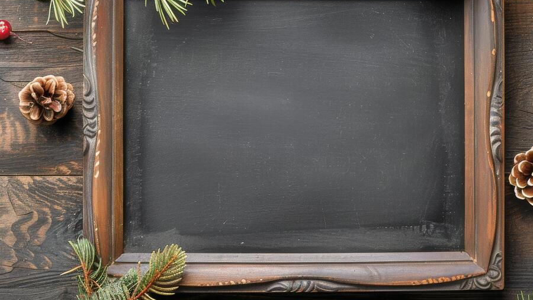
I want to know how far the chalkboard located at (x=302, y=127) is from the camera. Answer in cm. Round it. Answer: 53 centimetres
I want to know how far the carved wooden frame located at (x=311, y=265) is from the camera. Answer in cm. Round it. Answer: 52 centimetres
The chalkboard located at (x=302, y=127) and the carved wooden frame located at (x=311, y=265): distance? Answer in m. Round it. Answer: 0.10 metres
